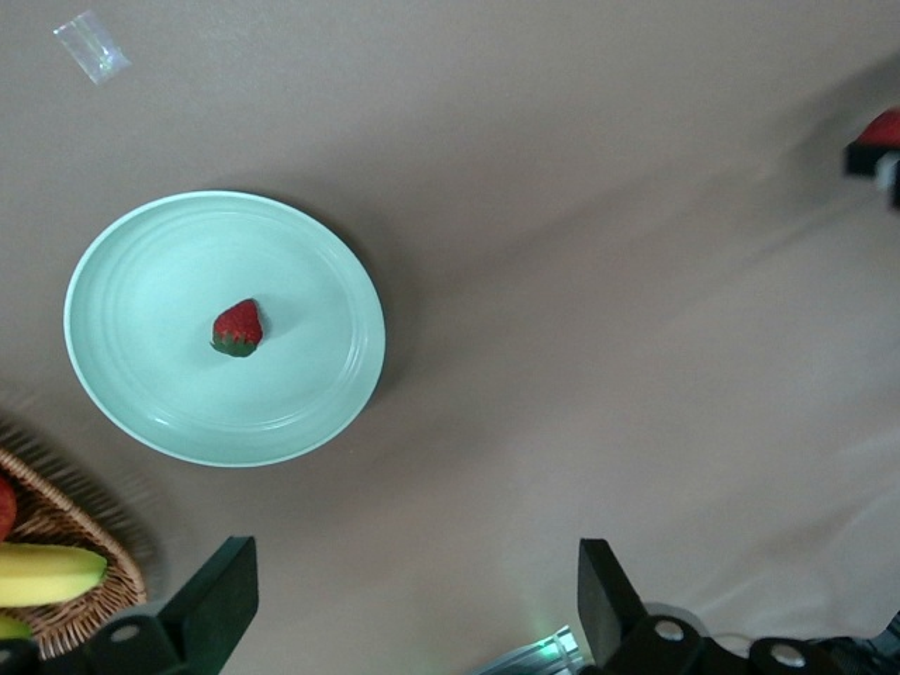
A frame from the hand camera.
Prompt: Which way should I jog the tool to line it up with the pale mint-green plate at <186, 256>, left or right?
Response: My answer: left.

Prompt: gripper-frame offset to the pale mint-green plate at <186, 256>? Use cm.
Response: It's 16.4 centimeters left, 10.2 centimeters up and 19.7 centimeters forward in the gripper's frame.

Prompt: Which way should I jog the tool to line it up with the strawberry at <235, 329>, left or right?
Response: My answer: left.

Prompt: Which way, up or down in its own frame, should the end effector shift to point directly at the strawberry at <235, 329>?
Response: In the gripper frame, the vertical direction toward the strawberry at <235, 329> is up.

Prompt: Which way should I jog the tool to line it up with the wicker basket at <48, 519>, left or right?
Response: My answer: left.

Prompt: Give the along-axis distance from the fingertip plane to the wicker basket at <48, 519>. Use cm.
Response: Estimated 22.5 centimeters.

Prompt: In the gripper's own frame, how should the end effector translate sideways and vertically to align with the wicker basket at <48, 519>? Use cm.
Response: The in-plane displacement from the gripper axis to the wicker basket at <48, 519> amounts to 28.8 centimeters left and 8.7 centimeters down.

